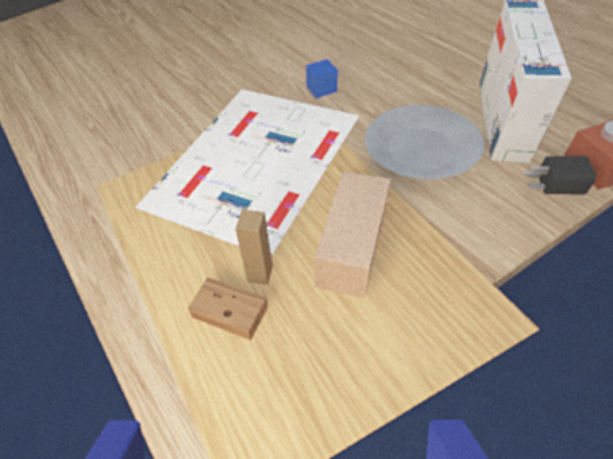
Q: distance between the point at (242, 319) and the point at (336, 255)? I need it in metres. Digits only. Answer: 0.119
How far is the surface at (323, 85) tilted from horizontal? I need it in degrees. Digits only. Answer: 90
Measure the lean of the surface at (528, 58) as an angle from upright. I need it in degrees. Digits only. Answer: 89
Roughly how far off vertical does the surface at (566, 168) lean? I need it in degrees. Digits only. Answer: 89
